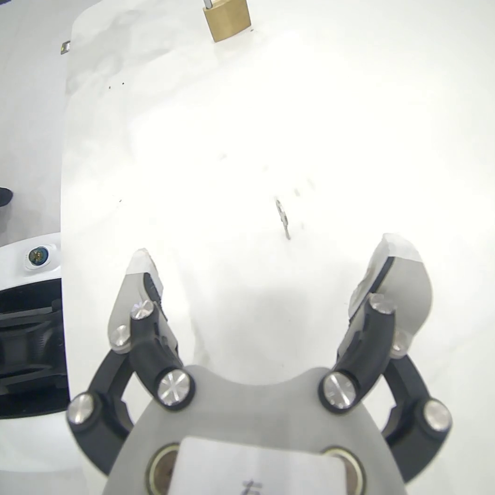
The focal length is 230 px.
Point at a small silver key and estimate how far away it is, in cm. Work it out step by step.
Pixel: (282, 218)
Edge pixels: (277, 198), (290, 239)
Apparent span = √((290 − 277)² + (239 − 198)²) = 43 px
Physical span ≈ 3.4 cm
Depth = focal length × physical span ÷ apparent span = 230 × 3.4 ÷ 43 = 18.2 cm
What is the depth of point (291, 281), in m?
0.161
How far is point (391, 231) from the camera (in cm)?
15.8
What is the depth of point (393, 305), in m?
0.081
